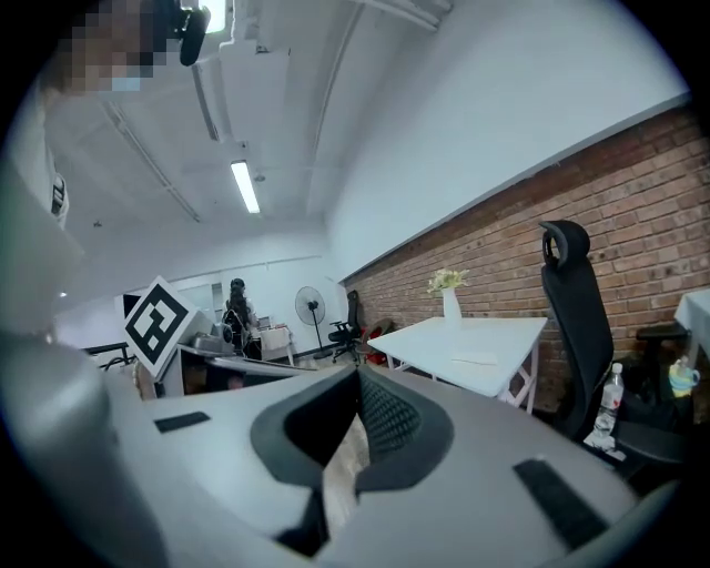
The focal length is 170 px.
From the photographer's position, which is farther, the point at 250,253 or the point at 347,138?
the point at 250,253

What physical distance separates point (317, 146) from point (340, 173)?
62.1 cm

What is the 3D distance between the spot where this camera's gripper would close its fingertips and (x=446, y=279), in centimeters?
86.5

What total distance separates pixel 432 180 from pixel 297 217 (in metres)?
3.382

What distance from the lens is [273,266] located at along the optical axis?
3342 millimetres

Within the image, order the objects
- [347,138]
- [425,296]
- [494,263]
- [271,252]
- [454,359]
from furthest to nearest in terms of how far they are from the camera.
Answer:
1. [271,252]
2. [347,138]
3. [425,296]
4. [494,263]
5. [454,359]

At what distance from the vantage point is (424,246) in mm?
1405

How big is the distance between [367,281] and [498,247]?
1911 millimetres

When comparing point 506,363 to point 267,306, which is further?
point 267,306

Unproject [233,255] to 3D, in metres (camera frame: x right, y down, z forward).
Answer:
(-2.679, -0.602, 3.075)

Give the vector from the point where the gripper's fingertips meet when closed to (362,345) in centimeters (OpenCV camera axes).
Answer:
(5.2, 73.2, 194.4)

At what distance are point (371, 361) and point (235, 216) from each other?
410.7 centimetres

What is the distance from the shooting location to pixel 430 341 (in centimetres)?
77.7

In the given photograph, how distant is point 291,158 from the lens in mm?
2074

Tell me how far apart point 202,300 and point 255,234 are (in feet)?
6.097

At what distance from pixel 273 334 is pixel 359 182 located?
283.6 centimetres

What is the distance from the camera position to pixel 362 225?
6.910 feet

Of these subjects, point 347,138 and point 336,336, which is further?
point 336,336

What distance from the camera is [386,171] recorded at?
4.709ft

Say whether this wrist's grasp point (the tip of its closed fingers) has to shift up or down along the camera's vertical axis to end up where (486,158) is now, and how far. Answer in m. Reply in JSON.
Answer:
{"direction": "up", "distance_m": 0.726}

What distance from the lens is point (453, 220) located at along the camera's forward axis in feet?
3.536

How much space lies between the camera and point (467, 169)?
75.8 cm

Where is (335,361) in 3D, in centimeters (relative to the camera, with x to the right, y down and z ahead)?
(-40.4, 135.5, 276.3)

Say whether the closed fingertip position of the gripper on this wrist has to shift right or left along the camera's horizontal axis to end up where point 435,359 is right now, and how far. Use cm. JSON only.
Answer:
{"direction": "right", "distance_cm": 29.4}

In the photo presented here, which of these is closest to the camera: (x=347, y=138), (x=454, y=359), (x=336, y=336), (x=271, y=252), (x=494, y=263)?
(x=454, y=359)

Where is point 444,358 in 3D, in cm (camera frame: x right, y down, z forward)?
(31.7, 27.8, 55.0)

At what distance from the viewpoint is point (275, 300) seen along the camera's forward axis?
3.254m
